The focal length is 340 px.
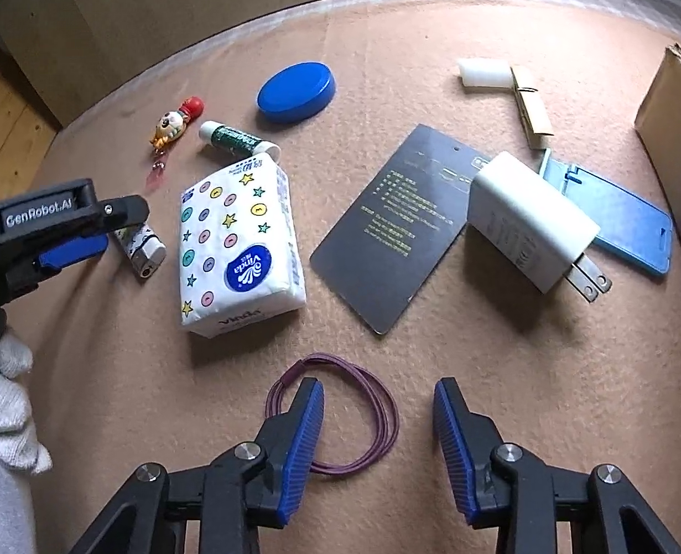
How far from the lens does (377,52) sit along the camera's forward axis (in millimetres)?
196

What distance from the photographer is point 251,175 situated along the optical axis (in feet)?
0.483

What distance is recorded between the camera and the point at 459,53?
7.01 inches

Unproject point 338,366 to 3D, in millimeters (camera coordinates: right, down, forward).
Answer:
(-1, 35, 131)

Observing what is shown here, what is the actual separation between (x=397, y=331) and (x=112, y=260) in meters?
0.201

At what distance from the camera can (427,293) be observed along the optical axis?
0.135 meters

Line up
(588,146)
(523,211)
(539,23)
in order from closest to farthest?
(523,211) → (588,146) → (539,23)

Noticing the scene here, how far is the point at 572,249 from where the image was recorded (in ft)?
0.296

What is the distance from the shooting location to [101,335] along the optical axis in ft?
0.609

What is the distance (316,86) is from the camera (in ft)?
0.593

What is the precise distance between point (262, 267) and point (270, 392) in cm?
5.3

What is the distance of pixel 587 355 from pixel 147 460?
8.70 inches

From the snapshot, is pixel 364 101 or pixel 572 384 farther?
pixel 364 101

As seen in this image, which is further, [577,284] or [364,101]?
[364,101]

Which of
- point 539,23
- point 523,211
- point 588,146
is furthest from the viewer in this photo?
point 539,23

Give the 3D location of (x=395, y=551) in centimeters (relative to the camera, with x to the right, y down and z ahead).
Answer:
(1.9, 10.9, 10.3)

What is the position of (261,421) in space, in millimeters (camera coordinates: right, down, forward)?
(-36, 62, 137)

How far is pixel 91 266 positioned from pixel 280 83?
0.621 ft

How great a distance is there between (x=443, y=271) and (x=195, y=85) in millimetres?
267

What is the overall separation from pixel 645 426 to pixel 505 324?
0.081 metres

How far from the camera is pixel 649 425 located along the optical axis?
0.285 ft

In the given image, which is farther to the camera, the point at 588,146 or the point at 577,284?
the point at 588,146

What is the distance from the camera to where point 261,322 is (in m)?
0.152
